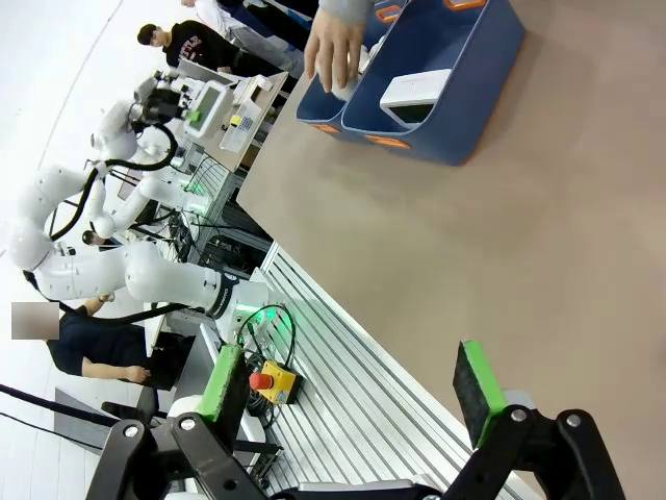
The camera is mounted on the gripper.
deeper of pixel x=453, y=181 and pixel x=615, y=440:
Pixel x=453, y=181.
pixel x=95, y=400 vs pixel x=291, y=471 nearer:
Pixel x=291, y=471.
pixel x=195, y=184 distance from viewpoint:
228 cm.
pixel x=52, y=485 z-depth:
200 cm.
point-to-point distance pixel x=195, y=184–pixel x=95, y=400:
236 cm.
